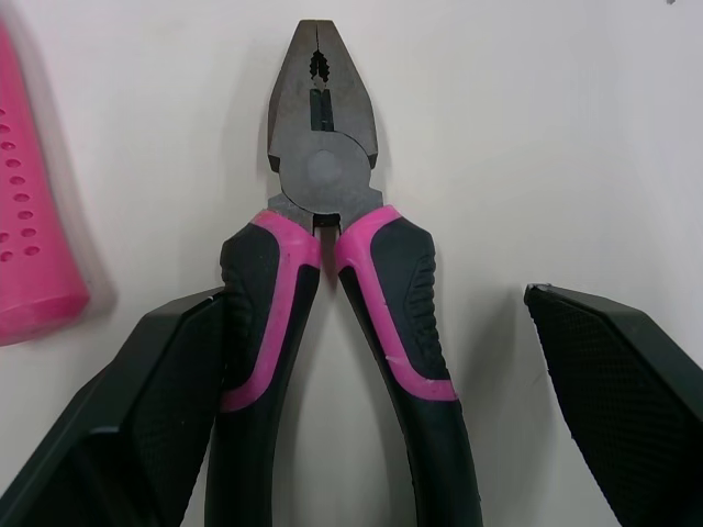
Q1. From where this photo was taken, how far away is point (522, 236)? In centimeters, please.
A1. about 11.3 cm

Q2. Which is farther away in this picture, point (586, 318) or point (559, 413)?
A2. point (559, 413)

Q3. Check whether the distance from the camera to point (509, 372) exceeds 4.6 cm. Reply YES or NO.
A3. YES

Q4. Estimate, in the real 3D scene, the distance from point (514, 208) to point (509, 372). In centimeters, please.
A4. about 4.4 cm

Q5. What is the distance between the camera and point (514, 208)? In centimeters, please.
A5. about 11.6 cm

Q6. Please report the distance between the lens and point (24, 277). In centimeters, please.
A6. about 9.0 cm

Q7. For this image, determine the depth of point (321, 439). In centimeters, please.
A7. about 9.6 cm

